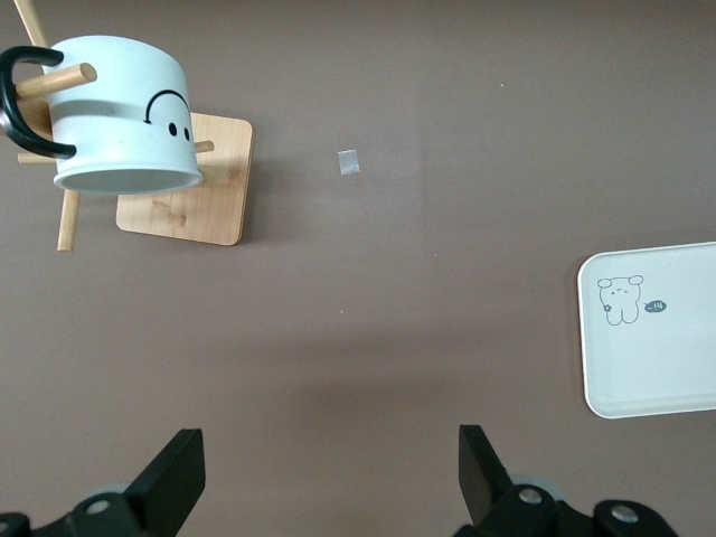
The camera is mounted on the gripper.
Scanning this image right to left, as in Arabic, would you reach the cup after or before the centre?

after

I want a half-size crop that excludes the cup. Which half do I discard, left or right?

left

